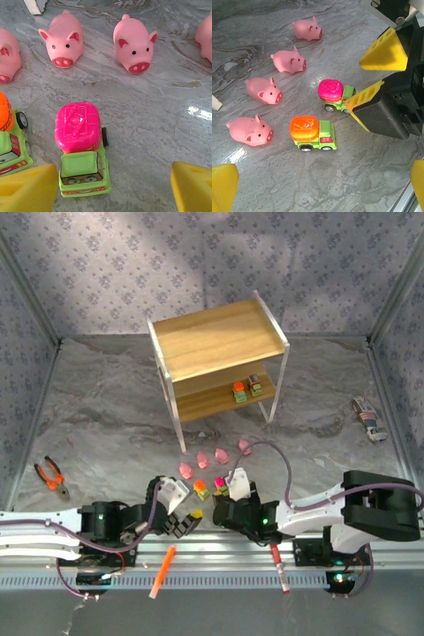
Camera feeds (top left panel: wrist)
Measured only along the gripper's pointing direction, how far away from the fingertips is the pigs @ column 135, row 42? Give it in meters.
0.069 m.
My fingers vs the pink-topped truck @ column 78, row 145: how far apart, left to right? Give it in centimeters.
Something like 1.9 cm to the left.
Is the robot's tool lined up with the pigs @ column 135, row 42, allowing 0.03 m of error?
no
